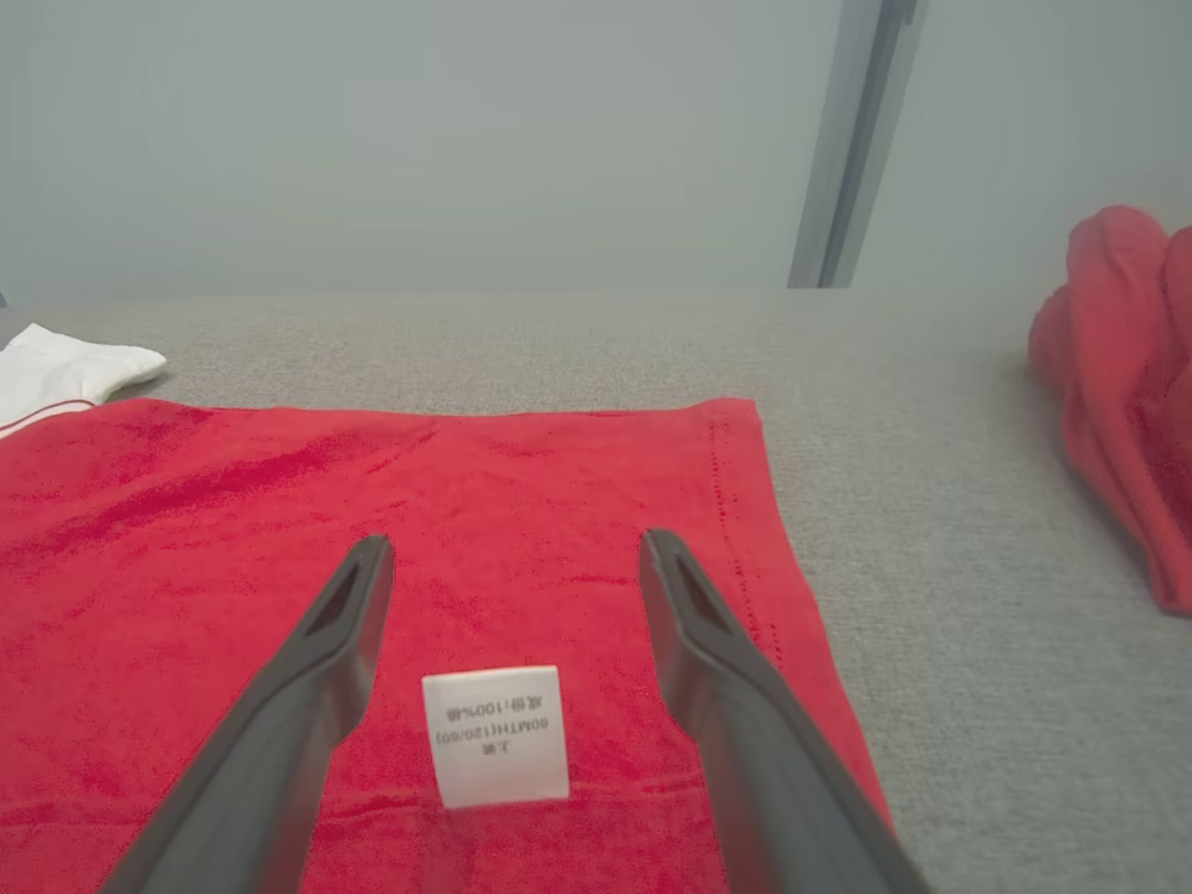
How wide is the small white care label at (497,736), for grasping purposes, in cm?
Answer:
My estimate is 2.6 centimeters.
